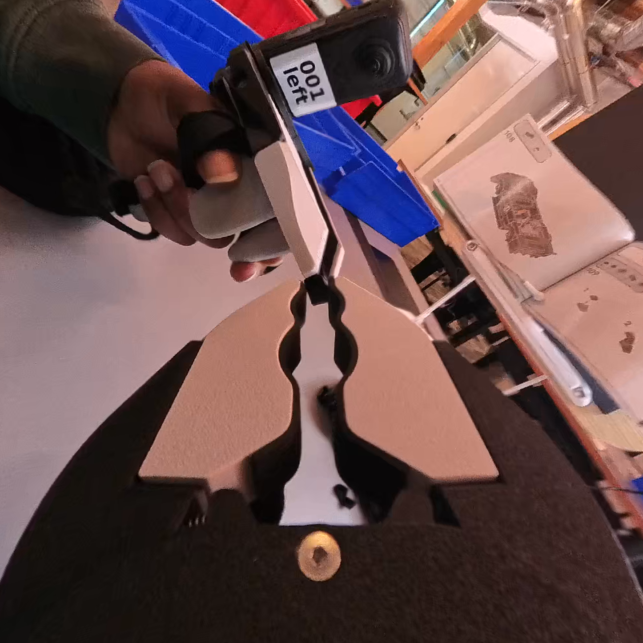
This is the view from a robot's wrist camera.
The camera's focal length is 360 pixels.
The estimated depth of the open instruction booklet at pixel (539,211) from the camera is 0.396 m.
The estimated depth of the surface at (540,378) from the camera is 0.429 m.
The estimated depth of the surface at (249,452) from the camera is 0.068 m.
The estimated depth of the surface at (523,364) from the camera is 1.649 m.
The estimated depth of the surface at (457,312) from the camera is 1.971 m.
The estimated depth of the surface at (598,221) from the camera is 0.374 m.
